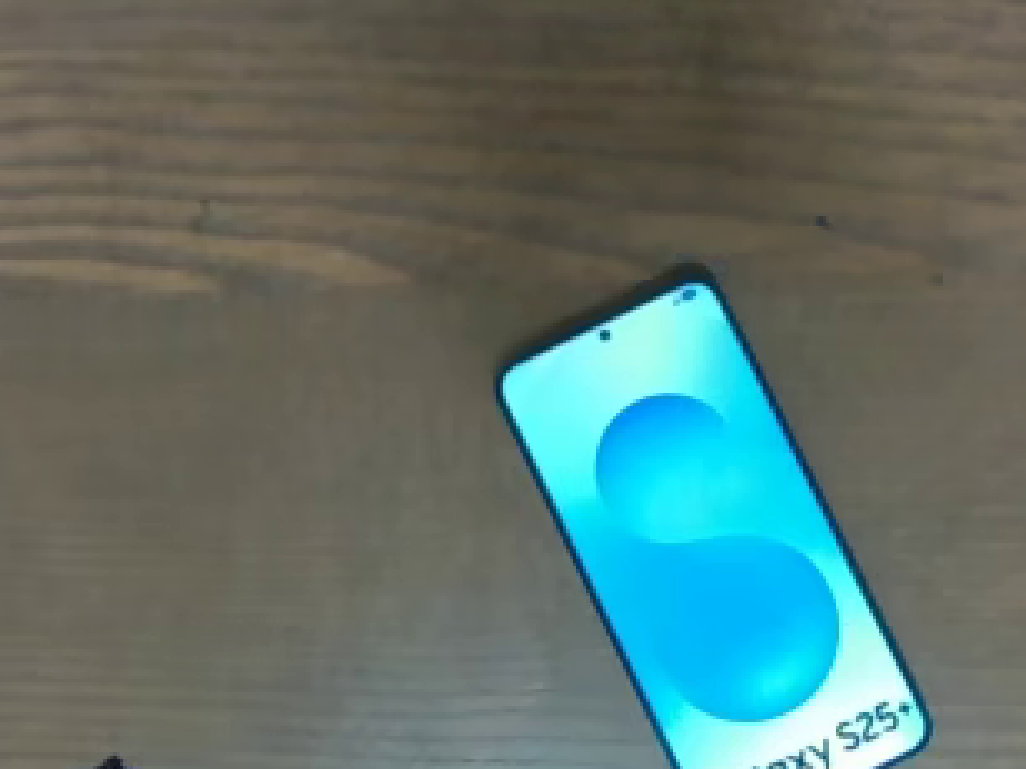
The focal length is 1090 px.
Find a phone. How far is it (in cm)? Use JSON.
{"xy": [641, 411], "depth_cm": 32.7}
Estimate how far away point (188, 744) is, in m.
0.326
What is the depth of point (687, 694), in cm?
32.1
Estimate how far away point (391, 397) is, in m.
0.335
